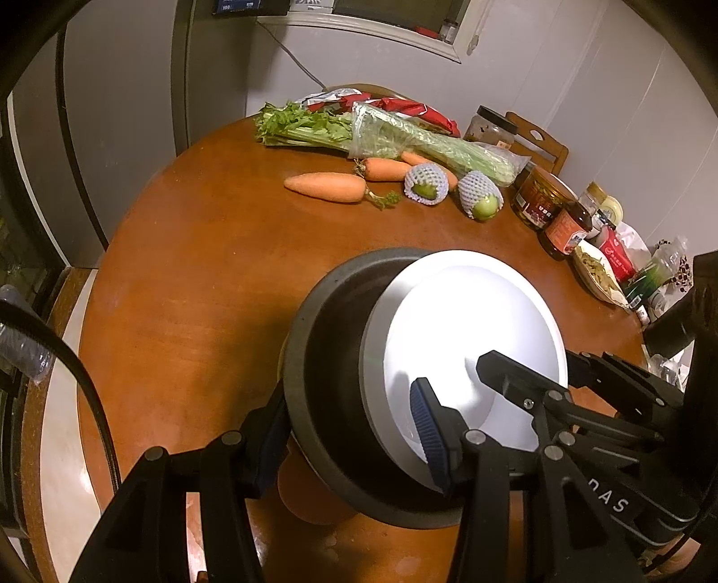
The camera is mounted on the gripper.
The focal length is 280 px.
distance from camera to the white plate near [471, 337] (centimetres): 14.3
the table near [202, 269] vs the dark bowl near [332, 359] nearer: dark bowl
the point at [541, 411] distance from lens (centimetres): 8.9
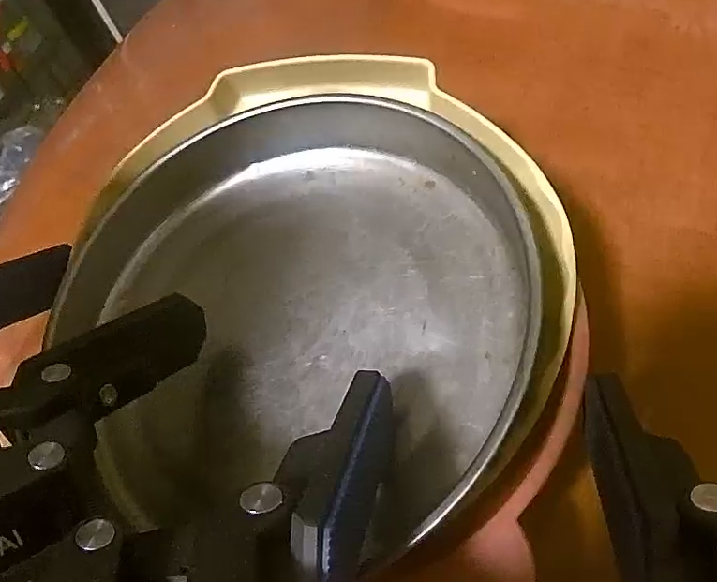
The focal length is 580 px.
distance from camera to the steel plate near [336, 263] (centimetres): 15.6
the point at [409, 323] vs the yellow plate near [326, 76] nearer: point at [409, 323]
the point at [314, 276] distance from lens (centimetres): 15.6
